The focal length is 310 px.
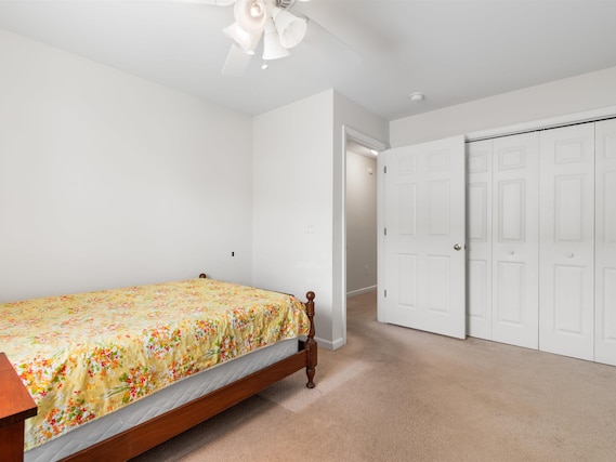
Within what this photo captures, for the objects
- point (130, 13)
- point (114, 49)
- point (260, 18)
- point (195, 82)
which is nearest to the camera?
point (260, 18)

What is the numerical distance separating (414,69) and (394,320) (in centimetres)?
263

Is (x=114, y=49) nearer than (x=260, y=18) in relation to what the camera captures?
No

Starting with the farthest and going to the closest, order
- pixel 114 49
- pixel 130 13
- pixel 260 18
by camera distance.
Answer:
pixel 114 49
pixel 130 13
pixel 260 18

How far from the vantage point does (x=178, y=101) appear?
3004 mm

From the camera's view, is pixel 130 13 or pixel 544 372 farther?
pixel 544 372

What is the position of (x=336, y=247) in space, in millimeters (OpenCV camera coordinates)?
(275, 158, 3020)

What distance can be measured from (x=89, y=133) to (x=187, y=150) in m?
0.82

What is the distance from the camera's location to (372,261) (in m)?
5.74

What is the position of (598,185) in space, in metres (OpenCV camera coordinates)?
(2.48, -0.39, 2.62)

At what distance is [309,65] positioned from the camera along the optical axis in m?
2.52

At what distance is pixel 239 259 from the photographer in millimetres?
3571

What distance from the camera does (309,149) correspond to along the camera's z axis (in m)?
3.15

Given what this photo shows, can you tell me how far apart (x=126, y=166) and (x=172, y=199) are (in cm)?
48

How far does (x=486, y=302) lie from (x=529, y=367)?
29.7 inches

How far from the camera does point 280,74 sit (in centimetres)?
265

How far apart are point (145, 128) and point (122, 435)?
2399mm

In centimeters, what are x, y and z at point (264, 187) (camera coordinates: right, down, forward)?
(-50, -50, 358)

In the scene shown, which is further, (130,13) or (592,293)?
(592,293)

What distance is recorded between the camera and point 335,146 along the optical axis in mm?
2997

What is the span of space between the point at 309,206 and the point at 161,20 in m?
1.85

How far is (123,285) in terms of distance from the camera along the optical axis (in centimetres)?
267

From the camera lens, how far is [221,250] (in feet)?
11.1
